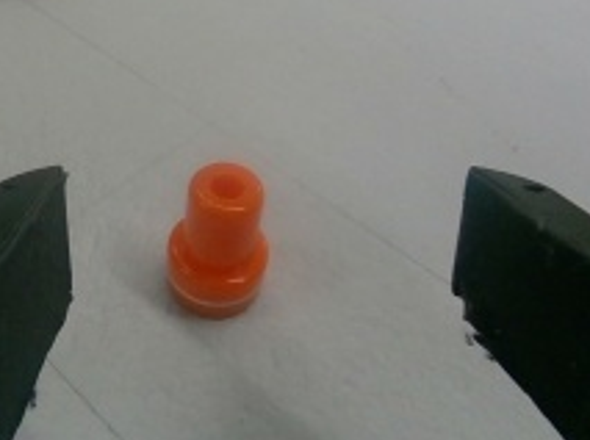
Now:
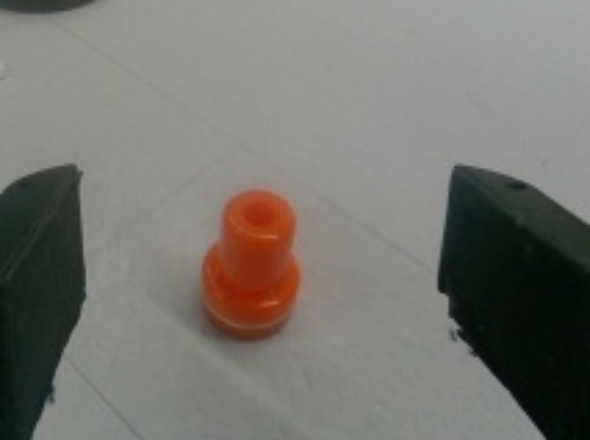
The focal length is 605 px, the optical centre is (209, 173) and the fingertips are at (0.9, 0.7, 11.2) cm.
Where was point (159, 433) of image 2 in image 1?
[120, 412]
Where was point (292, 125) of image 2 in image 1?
[264, 106]
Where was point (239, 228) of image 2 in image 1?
[206, 201]
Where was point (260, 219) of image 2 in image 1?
[228, 191]
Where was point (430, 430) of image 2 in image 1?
[397, 409]
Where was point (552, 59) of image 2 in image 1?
[527, 50]
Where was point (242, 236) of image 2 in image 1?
[209, 209]
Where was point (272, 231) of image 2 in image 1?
[240, 203]
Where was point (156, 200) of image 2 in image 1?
[123, 178]
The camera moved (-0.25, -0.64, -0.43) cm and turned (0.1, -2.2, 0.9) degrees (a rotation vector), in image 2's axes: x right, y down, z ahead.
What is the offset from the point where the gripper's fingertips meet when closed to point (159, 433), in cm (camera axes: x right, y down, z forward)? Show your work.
Match in image 1: (120, 412)
Lens distortion: small
Without the rotation = (120, 412) rotated by (-0.1, 2.2, -0.9) degrees = (147, 413)
Parallax in y = 413 − 433 = -20 px
Pixels from centre = 413 − 173 = 240 px
Depth = (focal length × move down − pixels from centre × move ahead) / parallax = (605 × (-0.64) − 240 × (-0.43)) / (-20) = (-387.2 − (-103.2)) / (-20) = -284 / (-20) = 14.2 cm
Right of the camera = (x − centre x) × depth / focal length = (159 − 209) × 14.2 / 605 = -1.2 cm
Down from the camera = (y − centre y) × depth / focal length = (433 − 173) × 14.2 / 605 = 6.1 cm
From the fingertips = (right, down, depth) − fingertips = (-1.2, 6.1, 14.2) − (0.9, 0.7, 11.2) = (-2.1, 5.4, 3.0) cm
Would closing now pinch that exact spot? no
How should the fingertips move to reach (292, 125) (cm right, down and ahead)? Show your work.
Match in image 1: (264, 106)
Lens distortion: small
Without the rotation = (264, 106) rotated by (-0.1, 2.2, -0.9) degrees = (286, 106)
Parallax in y = 106 − 125 = -19 px
Pixels from centre = 106 − 173 = -67 px
Depth = (focal length × move down − pixels from centre × move ahead) / parallax = (605 × (-0.64) − (-67) × (-0.43)) / (-19) = (-387.2 − 28.81) / (-19) = -416.01 / (-19) = 21.9 cm
Right of the camera = (x − centre x) × depth / focal length = (292 − 209) × 21.9 / 605 = 3.0 cm
Down from the camera = (y − centre y) × depth / focal length = (125 − 173) × 21.9 / 605 = -1.7 cm
From the fingertips = (right, down, depth) − fingertips = (3.0, -1.7, 21.9) − (0.9, 0.7, 11.2) = (2.1, -2.4, 10.7) cm
Would closing now pinch that exact spot? no
